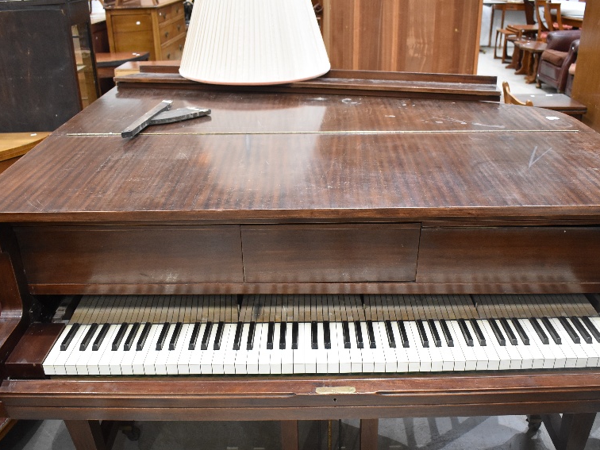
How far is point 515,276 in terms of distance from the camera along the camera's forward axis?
1.57 m

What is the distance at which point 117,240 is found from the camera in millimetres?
1544

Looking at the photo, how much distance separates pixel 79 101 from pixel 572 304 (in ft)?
9.21

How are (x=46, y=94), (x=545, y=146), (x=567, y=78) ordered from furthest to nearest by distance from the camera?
(x=567, y=78) → (x=46, y=94) → (x=545, y=146)

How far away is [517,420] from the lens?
7.83 feet

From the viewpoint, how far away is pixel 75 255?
1575 millimetres

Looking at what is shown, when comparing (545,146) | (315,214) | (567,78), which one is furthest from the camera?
(567,78)

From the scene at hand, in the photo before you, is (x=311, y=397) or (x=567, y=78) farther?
(x=567, y=78)

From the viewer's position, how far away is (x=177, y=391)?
1.54m

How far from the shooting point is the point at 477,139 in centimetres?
190

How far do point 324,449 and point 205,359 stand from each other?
812mm

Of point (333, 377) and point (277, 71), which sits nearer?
point (333, 377)

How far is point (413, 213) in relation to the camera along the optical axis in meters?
1.43

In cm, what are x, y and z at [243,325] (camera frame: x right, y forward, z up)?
(-16, 166, -29)

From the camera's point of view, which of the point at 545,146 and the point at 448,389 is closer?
the point at 448,389

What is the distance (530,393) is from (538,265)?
1.12ft

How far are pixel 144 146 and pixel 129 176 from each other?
0.82 feet

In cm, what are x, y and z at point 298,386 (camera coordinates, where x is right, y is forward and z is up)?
(0, 154, -43)

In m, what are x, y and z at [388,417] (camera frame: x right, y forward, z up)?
(0.24, 1.56, -0.52)

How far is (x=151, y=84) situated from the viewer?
8.35 feet

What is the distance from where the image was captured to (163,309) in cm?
173

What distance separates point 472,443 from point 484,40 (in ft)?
38.2

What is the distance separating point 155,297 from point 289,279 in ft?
1.52
